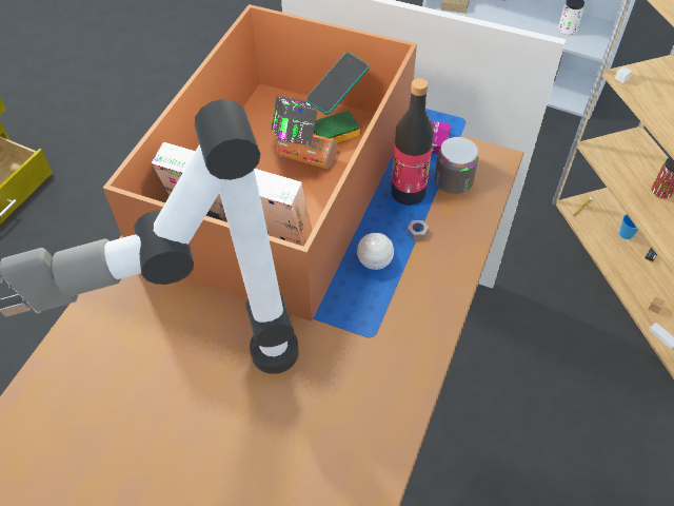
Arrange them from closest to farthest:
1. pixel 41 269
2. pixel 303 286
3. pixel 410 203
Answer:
pixel 41 269 → pixel 303 286 → pixel 410 203

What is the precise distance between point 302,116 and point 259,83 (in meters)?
0.387

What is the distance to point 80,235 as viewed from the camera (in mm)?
2689

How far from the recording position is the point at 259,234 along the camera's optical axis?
1011mm

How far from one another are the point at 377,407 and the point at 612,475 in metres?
1.202

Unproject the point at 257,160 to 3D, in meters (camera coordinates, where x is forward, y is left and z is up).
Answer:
(0.878, 0.098, 0.113)

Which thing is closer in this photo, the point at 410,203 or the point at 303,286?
the point at 303,286

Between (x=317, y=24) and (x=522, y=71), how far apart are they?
1.843 feet

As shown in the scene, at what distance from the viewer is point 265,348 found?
49.82 inches

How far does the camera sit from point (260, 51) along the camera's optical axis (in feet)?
5.578

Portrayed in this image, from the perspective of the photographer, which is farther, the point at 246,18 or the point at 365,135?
the point at 246,18

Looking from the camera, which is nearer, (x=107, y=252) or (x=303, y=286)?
(x=107, y=252)

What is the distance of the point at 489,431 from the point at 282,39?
1.327 meters

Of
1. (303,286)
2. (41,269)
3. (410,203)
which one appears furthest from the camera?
(410,203)

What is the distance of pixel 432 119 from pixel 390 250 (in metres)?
0.455

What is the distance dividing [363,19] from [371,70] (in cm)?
32.2

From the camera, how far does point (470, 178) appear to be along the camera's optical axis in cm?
152.8

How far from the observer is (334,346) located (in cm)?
133.6

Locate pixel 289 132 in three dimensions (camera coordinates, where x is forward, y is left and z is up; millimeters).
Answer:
(1452, 98, 246)

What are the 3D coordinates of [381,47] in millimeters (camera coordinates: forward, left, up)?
(1558, -98, 448)

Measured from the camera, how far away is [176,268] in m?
0.930

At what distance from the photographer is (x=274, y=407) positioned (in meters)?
1.263

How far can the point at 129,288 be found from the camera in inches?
55.90
